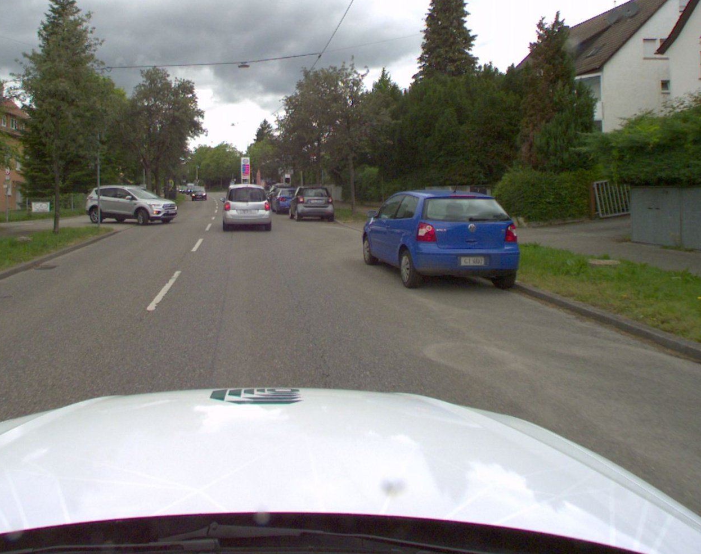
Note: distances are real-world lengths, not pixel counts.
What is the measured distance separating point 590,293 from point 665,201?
585 centimetres

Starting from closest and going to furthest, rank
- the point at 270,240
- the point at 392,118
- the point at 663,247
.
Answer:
the point at 663,247, the point at 270,240, the point at 392,118

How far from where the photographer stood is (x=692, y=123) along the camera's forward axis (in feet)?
35.8

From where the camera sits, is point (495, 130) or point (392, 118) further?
point (392, 118)

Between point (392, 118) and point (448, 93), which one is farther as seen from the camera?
point (392, 118)

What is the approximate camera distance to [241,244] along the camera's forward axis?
44.1 ft

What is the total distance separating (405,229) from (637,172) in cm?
639

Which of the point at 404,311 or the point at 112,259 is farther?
the point at 112,259

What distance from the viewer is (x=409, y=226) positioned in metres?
8.58

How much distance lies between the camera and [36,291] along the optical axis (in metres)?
7.75

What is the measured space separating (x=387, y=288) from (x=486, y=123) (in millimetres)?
16809

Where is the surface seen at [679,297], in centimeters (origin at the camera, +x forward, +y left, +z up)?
(739, -374, -16)

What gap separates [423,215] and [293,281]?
7.19ft

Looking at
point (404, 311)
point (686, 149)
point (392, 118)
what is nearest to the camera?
point (404, 311)

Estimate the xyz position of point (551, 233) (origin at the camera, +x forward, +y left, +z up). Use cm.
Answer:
(1540, -501, 123)

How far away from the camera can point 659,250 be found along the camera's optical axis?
11856 mm

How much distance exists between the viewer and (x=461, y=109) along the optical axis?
77.2 feet

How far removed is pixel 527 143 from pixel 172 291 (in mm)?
14551

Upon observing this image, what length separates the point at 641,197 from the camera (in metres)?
13.0

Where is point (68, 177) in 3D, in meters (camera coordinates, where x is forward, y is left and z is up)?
(33.07, 18.72, 6.27)

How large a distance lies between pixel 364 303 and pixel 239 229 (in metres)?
11.4

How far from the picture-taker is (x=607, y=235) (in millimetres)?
14227

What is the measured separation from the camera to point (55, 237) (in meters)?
14.8
